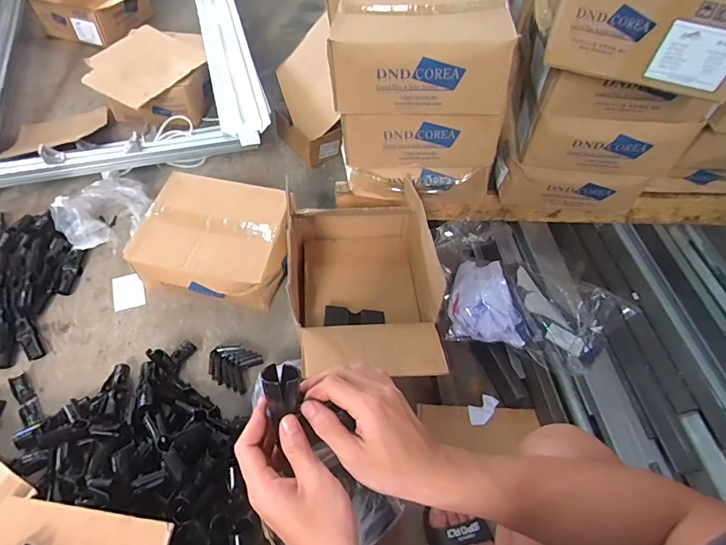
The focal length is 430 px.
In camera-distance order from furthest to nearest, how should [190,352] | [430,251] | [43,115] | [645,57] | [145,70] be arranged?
[43,115], [145,70], [190,352], [430,251], [645,57]

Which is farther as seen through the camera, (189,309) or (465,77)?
(189,309)

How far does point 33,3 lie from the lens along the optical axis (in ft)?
5.122

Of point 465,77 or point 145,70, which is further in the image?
point 145,70

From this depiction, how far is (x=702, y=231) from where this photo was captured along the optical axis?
45.87 inches

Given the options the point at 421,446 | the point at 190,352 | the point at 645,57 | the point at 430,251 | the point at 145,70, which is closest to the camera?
the point at 421,446

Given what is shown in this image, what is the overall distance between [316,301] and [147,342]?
1.266 feet

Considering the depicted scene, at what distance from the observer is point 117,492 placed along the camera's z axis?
0.669 meters

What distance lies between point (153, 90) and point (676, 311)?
149.8cm

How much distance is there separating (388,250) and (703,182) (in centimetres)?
80.8

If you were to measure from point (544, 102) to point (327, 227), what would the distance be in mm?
552

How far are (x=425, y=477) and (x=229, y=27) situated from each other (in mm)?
1440

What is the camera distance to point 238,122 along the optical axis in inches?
43.29

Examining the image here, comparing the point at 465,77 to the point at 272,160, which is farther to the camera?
the point at 272,160

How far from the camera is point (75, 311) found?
988 millimetres

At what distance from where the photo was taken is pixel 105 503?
658 mm

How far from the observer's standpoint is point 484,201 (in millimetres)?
1058

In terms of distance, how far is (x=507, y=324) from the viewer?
908 millimetres

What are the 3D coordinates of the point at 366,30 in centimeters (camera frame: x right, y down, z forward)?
(0.6, -41.0, 72.9)

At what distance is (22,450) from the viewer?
0.794m

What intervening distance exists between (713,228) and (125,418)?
152.0 centimetres

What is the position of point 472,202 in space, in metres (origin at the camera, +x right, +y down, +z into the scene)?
(0.270, -0.172, 1.053)

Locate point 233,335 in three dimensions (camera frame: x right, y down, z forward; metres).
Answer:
(-0.296, 0.144, 0.981)
